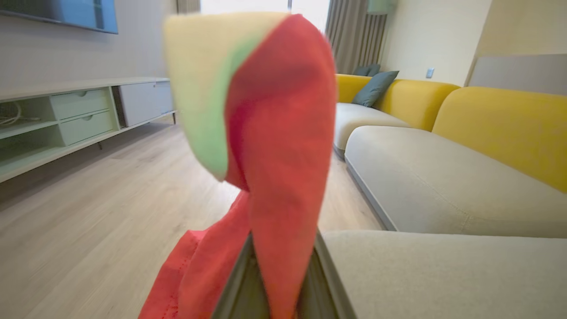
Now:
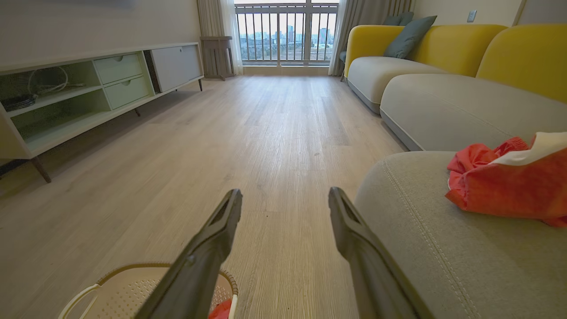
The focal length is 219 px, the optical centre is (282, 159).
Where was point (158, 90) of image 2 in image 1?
[124, 125]
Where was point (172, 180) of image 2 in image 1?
[116, 230]
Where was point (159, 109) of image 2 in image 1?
[125, 142]
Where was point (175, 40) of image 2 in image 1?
[152, 74]
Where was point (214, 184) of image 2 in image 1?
[161, 236]
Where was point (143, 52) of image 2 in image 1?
[111, 88]
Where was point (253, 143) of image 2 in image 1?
[215, 187]
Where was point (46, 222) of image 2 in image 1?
out of view
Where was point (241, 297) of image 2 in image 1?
out of view
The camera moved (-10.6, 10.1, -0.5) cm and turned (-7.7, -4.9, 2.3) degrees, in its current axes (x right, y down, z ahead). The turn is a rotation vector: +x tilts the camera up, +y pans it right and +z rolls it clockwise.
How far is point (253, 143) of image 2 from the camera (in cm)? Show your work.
Match in image 1: (215, 187)
Lens distortion: small
Without the rotation = (215, 187) rotated by (7.7, 4.9, -2.3) degrees = (236, 159)
Shift in x = 236 - 253 = -17 px
Pixels from centre = 236 - 282 = -46 px
Depth = (focal length * move right - pixels from centre * move ahead) / shift = (219 * (-10.6) - (-46) * (-0.5)) / (-17) = (-2321.4 - 23) / (-17) = -2344.4 / (-17) = 137.9 cm
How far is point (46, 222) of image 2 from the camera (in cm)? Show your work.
Match in image 1: out of view, so can't triangulate
Depth ~ 80.0 cm
